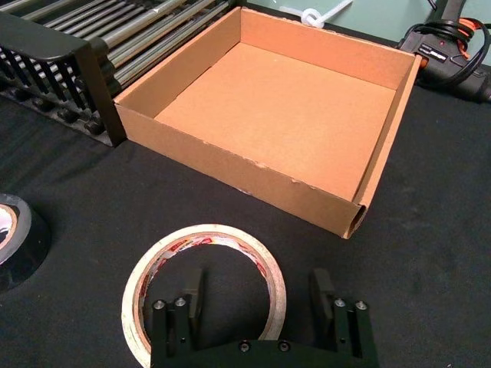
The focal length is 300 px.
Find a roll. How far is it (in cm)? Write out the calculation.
Location: (24, 233)
Edge pixels: (24, 202), (24, 280)
Apparent span = 280 - 202 = 78 px
Real span ~ 4.8 cm
Depth = focal length * real span / apparent span = 300 * 4.8 / 78 = 18.5 cm
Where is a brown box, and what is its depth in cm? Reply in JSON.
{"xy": [284, 109], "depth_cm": 28.9}
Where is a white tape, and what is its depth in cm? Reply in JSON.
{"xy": [189, 237], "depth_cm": 19.8}
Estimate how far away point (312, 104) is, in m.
0.295
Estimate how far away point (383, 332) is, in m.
0.171
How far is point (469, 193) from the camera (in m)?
0.233
